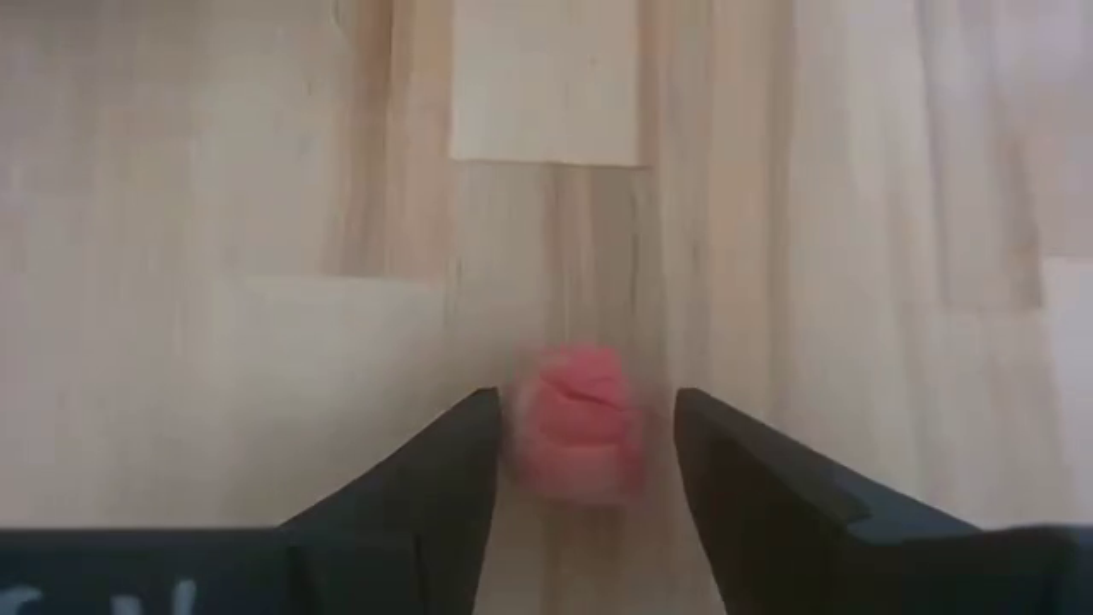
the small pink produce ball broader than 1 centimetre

yes

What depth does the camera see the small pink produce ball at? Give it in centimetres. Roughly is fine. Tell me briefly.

That's 10 centimetres.

